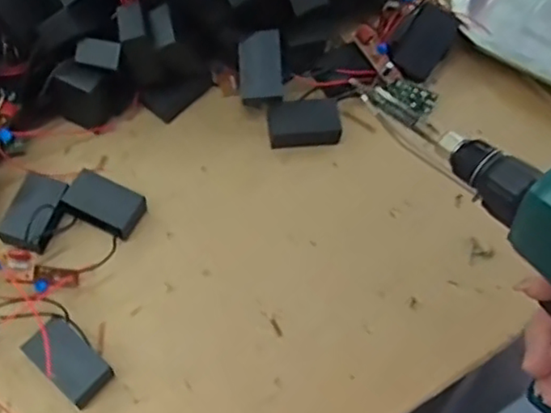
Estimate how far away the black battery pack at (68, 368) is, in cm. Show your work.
Opposite edges: (38, 330), (100, 392)
Physical span ≈ 5.0 cm
Span in pixels = sqrt((100 - 38)^2 + (392 - 330)^2) = 88 px
Focal length ≈ 630 px
Depth = focal length * physical span / span in pixels = 630 * 5.0 / 88 = 35.8 cm
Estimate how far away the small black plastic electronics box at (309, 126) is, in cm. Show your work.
Opposite edges: (267, 126), (341, 120)
Physical span ≈ 5.1 cm
Span in pixels = sqrt((341 - 267)^2 + (126 - 120)^2) = 74 px
Depth = focal length * physical span / span in pixels = 630 * 5.1 / 74 = 43.4 cm
